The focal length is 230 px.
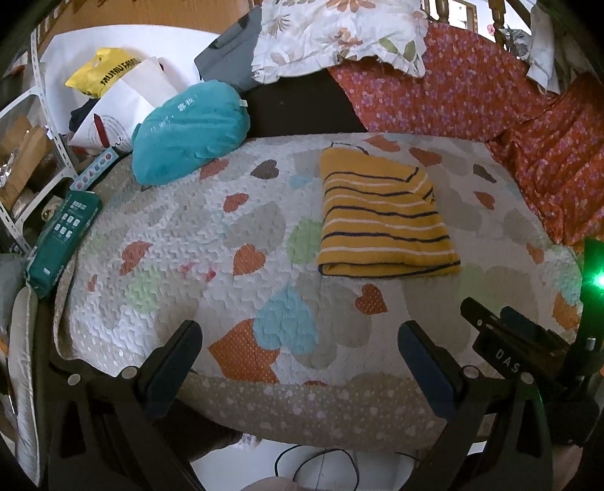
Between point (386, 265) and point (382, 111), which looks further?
point (382, 111)

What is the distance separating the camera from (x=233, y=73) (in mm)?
537

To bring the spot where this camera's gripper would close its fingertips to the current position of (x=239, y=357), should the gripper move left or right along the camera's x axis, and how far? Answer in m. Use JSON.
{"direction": "left", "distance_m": 0.078}

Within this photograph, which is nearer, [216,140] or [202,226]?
[202,226]

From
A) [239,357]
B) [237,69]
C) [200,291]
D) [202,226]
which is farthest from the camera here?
[237,69]

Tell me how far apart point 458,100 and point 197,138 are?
0.75m

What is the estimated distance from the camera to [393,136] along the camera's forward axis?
0.57 meters

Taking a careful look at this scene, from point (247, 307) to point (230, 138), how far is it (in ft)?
1.58

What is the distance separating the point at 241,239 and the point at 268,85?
50.0 centimetres

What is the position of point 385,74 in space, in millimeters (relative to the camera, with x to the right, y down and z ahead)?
(233, -488, 460)

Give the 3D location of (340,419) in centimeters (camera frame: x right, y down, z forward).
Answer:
(4.8, 19.5, 21.9)

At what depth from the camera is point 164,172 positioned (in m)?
0.52

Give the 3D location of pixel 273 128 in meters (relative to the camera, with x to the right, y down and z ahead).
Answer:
(-0.084, -0.393, 0.650)

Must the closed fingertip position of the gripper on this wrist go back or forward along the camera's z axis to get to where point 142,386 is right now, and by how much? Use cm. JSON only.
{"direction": "back", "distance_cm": 7.2}

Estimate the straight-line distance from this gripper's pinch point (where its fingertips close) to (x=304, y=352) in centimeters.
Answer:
15.6

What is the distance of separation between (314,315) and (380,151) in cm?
44.8

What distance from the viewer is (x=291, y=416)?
0.23 metres

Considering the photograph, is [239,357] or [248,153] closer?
[239,357]

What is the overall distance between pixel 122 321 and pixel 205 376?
0.20m

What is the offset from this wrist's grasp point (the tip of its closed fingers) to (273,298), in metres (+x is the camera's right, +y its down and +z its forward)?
(-0.037, 0.027, 0.181)

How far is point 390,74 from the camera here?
0.46 meters

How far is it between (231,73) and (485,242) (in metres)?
0.80

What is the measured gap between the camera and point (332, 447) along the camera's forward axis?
0.707 feet

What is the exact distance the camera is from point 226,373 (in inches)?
10.24

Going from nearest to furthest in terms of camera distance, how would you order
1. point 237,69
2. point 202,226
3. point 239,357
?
point 239,357 → point 202,226 → point 237,69

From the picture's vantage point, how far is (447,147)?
1.698 ft

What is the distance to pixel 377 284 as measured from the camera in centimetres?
30.4
